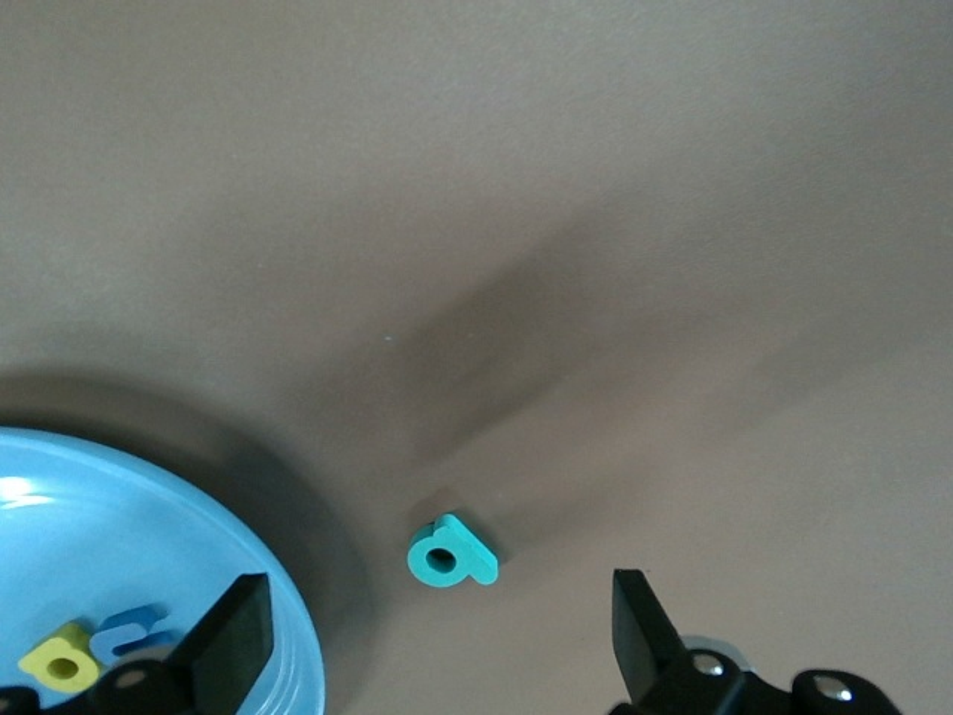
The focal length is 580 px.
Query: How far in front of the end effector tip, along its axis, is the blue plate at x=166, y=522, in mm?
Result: ~38 mm.
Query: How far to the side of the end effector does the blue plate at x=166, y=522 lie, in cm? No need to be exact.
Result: Left by 10 cm.
